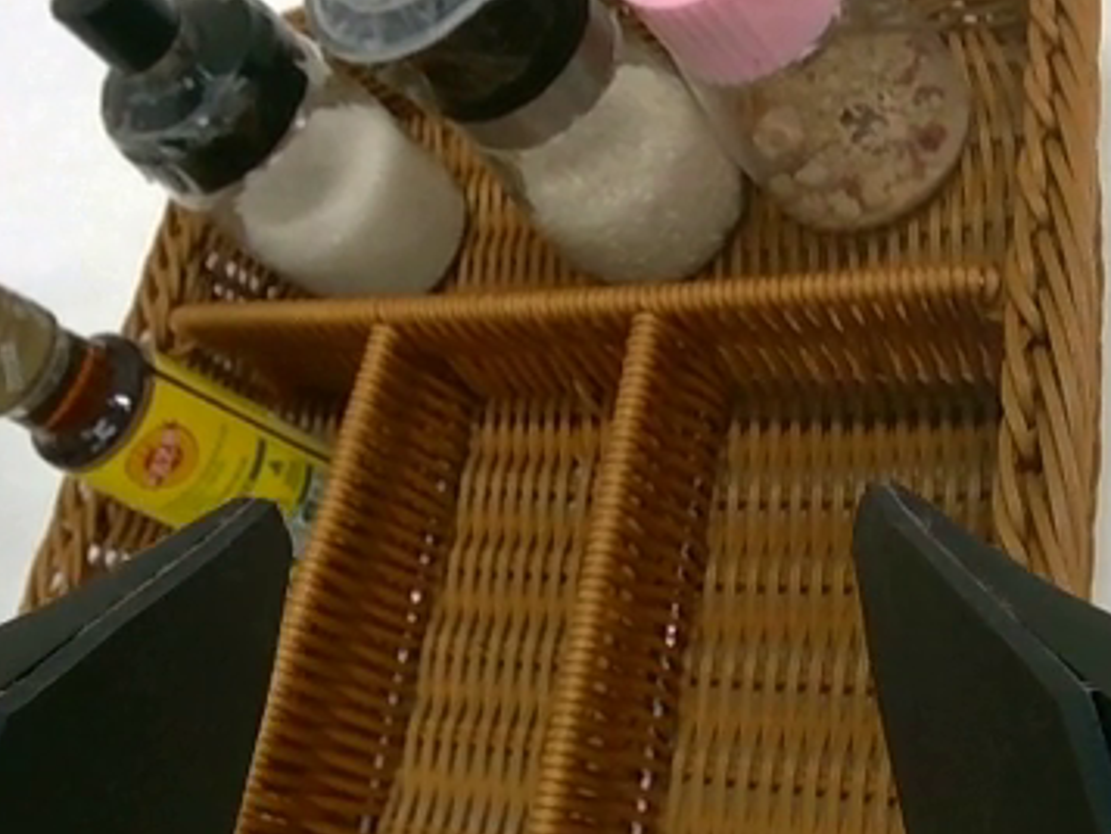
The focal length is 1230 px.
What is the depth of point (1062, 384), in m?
0.24
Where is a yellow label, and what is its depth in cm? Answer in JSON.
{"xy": [206, 449], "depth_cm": 31.8}
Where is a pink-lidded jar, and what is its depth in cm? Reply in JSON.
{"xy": [829, 85], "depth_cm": 29.0}
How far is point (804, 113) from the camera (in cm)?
29.7
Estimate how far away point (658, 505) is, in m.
0.30
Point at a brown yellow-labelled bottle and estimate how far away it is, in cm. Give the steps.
Location: (116, 412)
Edges: (72, 470), (136, 346)
Apparent size = √((136 − 72)² + (470 − 346)²) = 140 px
Physical size ≈ 3.4 cm
Depth = focal length × physical size / apparent size = 1230 × 3.4 / 140 = 29.9 cm
